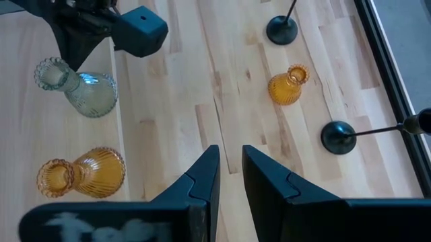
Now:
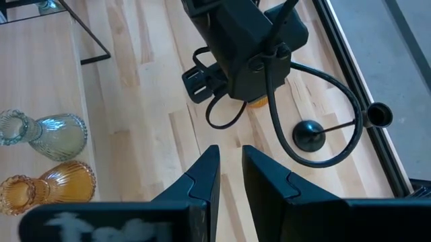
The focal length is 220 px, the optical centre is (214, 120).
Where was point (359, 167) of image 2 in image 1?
[391, 174]
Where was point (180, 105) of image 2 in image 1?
[207, 97]
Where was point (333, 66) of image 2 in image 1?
[369, 66]
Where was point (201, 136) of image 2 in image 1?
[226, 130]
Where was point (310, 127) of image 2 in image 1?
[340, 128]
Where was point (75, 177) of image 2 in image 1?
[107, 164]
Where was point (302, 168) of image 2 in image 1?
[329, 170]
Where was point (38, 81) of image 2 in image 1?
hidden
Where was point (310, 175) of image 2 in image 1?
[337, 178]
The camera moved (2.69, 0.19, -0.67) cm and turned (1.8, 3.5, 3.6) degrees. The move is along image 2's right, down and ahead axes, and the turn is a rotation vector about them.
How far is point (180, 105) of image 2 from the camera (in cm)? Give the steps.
In image 1: (207, 97)
Lens distortion: small
Without the rotation = (207, 97) rotated by (-1.8, -3.5, -3.6) degrees = (192, 105)
Shift in x = 192 - 180 = 12 px
Pixels from centre = 192 - 214 = -22 px
Depth = (focal length · move right - pixels from centre · move ahead) / shift = (220 · 2.69 - (-22) · (-0.67)) / 12 = (591.8 - 14.74) / 12 = 577.06 / 12 = 48.1 cm
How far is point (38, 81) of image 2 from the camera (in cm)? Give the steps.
In image 1: hidden, so can't triangulate
Depth by eye ≈ 33.5 cm
